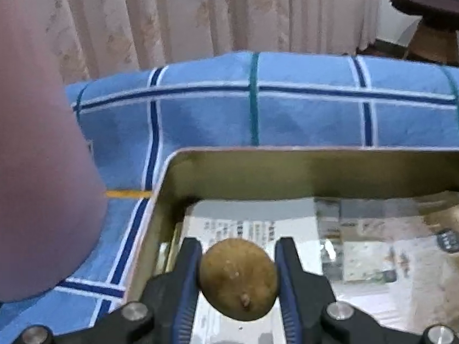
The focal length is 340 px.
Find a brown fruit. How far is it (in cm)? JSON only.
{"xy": [236, 274], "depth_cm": 9.9}
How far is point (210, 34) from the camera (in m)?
1.100
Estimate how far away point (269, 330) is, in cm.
14.8
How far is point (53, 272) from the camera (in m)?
0.170
